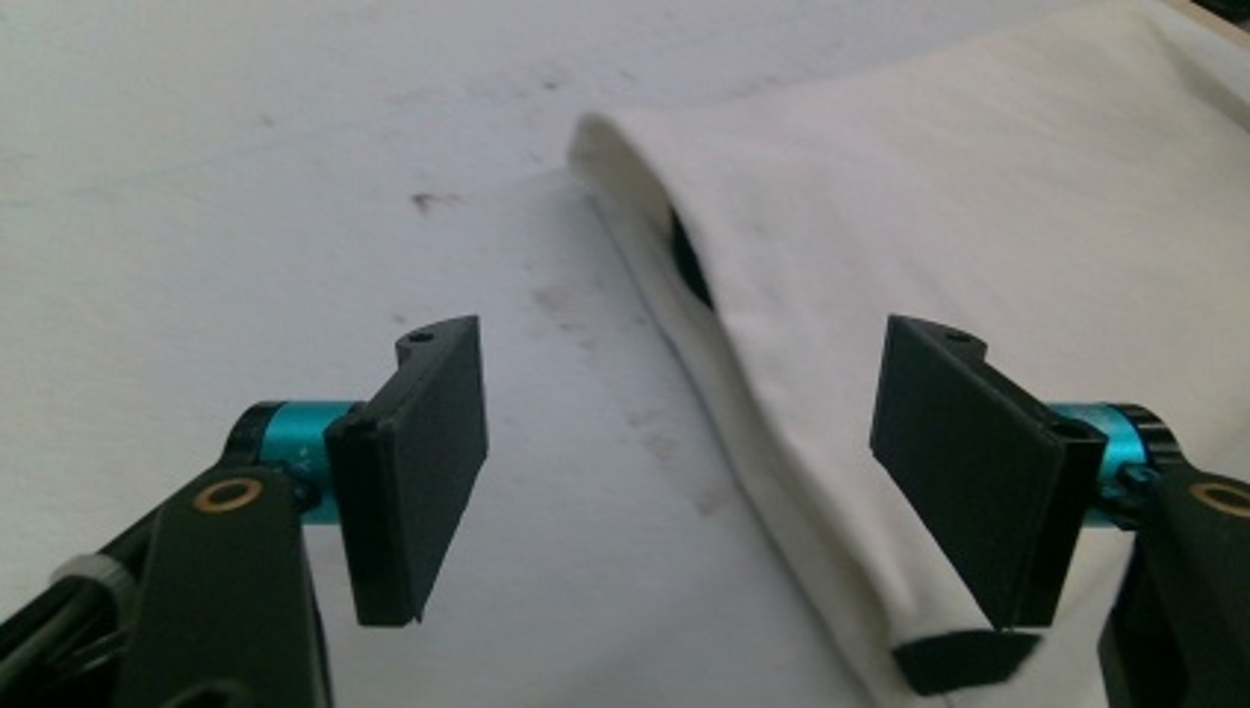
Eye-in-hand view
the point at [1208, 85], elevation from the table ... 1.5 cm.
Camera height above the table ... 13.8 cm.
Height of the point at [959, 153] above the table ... 0.0 cm.
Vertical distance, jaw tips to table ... 4.4 cm.
